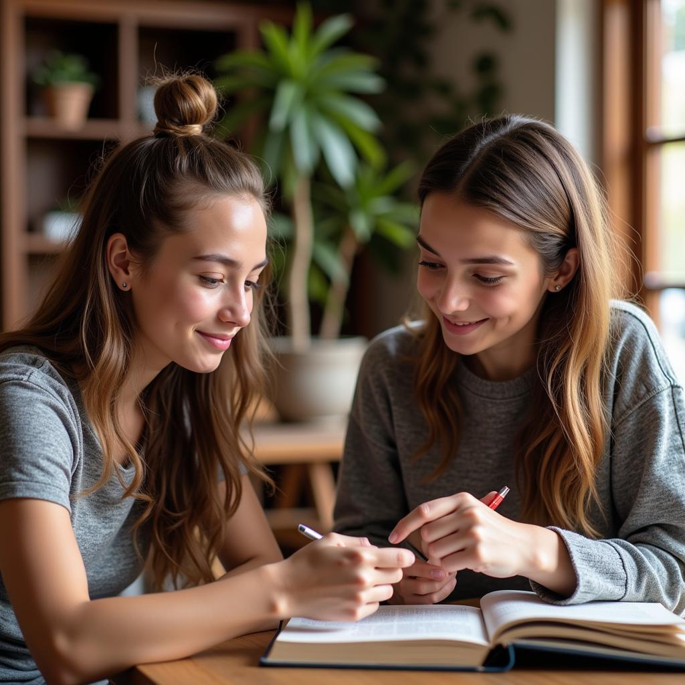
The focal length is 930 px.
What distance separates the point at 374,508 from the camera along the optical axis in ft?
5.17

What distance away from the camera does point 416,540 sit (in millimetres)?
1330

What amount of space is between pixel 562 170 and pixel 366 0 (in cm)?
300

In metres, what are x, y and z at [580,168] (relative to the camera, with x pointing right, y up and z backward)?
(0.37, 0.27, -1.42)

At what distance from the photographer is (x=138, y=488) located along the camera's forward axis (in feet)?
4.46

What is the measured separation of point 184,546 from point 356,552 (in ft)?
1.51

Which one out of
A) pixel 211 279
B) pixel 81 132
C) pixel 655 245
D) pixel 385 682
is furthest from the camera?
pixel 81 132

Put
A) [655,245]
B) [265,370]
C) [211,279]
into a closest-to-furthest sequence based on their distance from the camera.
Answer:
1. [211,279]
2. [265,370]
3. [655,245]

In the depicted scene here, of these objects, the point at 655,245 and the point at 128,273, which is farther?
the point at 655,245

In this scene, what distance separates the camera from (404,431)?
1.57 m

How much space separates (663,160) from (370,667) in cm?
227

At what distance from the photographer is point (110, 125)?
377cm

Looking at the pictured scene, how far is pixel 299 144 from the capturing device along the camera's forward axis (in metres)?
3.25

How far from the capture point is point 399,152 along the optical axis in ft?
12.9

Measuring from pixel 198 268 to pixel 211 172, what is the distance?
0.15m

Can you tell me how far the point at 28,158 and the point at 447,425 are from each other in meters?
2.98

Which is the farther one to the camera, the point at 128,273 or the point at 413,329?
the point at 413,329

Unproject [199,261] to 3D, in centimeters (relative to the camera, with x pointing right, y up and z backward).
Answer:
(-19, 11, -126)

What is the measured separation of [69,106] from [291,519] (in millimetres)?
1867

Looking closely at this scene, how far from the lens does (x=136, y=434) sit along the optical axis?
1421mm

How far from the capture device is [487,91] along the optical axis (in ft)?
10.9

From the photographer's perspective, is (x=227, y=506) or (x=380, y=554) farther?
(x=227, y=506)

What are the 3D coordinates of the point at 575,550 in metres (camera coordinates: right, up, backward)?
(0.30, -0.26, -1.18)
